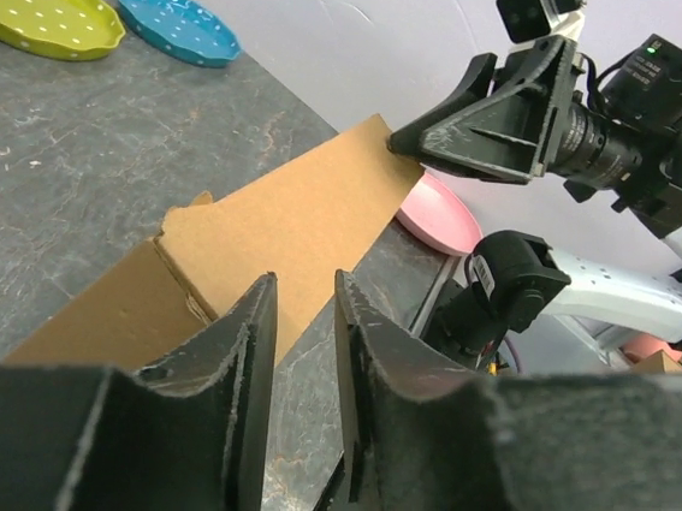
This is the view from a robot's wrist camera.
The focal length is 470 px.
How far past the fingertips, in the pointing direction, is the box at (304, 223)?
6.4 cm

